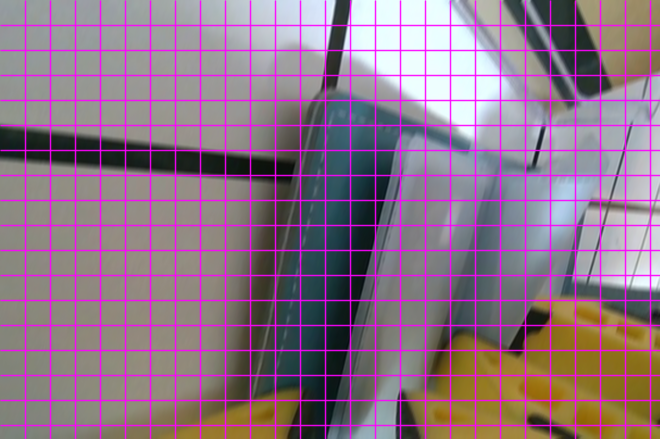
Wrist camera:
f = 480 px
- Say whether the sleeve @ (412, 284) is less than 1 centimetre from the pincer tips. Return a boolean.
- false
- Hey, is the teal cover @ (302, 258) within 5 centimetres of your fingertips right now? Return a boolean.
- true
